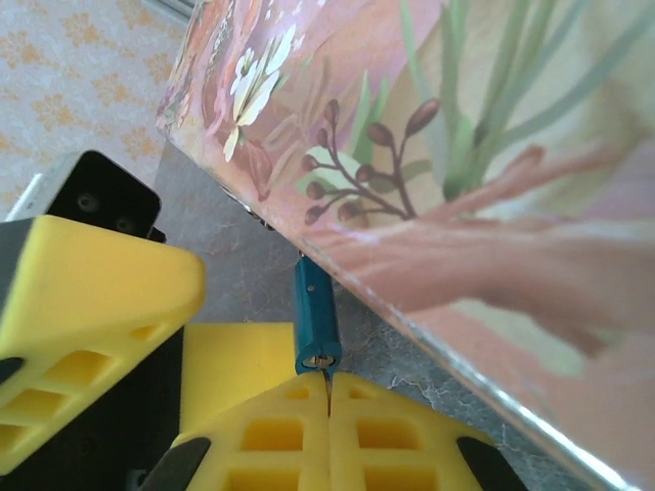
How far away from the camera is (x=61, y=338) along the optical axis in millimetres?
75

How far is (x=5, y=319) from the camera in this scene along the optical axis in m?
0.073

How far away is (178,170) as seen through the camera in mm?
519

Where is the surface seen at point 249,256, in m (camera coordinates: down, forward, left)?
(0.010, 0.277, 0.057)

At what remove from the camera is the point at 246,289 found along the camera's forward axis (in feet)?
0.878

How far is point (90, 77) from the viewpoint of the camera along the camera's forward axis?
0.634m

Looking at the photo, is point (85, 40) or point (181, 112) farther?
point (85, 40)

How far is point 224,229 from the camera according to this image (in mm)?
328

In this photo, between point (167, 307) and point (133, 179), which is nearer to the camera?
point (167, 307)

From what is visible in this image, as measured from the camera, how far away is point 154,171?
0.689 meters

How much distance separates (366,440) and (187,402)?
0.094 m

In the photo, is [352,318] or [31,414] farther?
[352,318]

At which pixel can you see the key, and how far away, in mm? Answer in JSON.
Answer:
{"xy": [329, 385], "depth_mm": 84}

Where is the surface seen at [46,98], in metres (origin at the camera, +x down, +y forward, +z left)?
(-0.217, 0.599, 0.432)

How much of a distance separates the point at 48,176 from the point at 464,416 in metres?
0.180

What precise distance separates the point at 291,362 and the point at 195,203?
0.322 m

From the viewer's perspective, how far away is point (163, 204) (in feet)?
1.791

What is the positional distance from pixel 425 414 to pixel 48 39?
771mm
